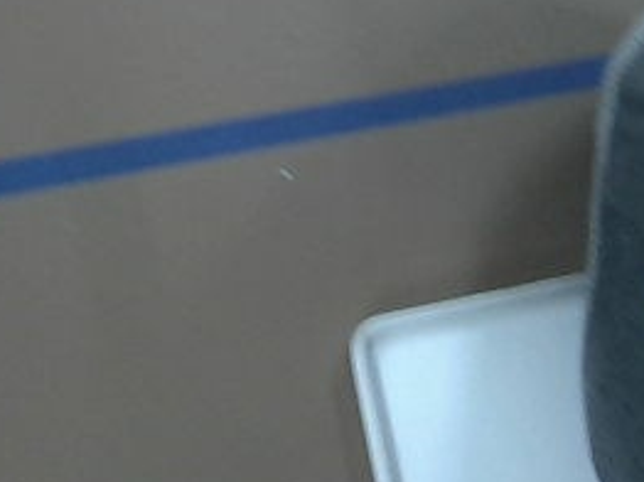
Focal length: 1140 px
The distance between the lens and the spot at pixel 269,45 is 34 cm.
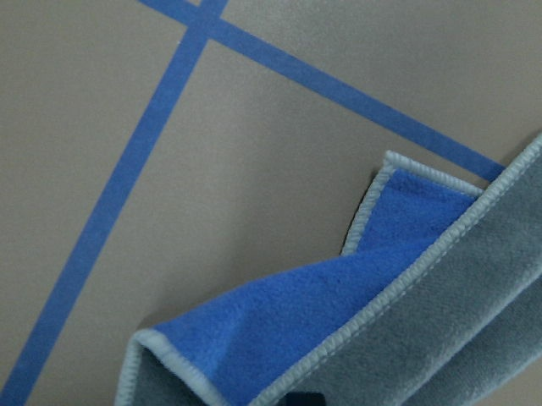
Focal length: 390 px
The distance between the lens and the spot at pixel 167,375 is 15 cm.
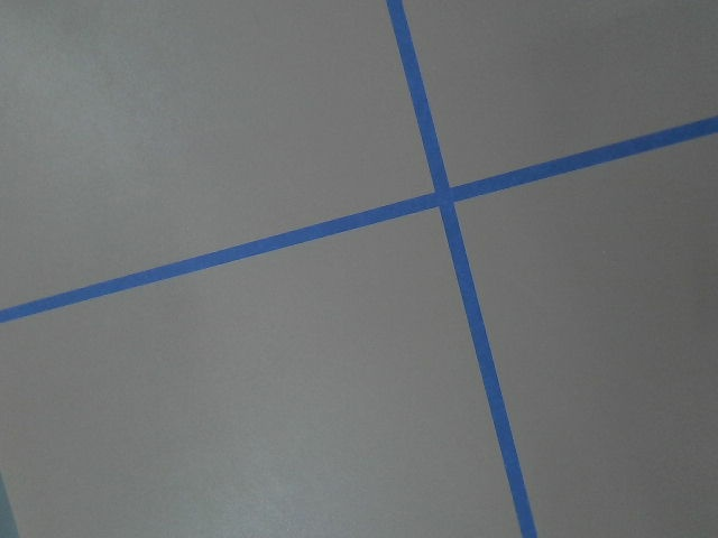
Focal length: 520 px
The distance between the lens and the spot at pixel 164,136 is 38 cm.
